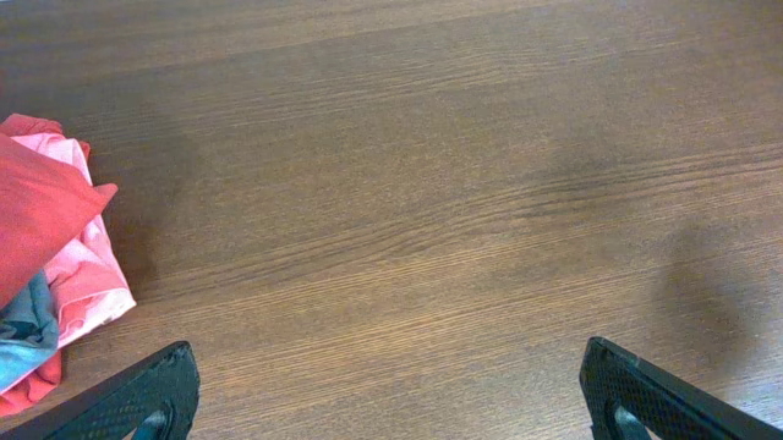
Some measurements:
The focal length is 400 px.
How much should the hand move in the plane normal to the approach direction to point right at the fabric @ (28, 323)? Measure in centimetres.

left: 24.1 centimetres, down: 10.4 centimetres

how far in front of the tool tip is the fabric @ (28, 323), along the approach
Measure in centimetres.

13.3 centimetres

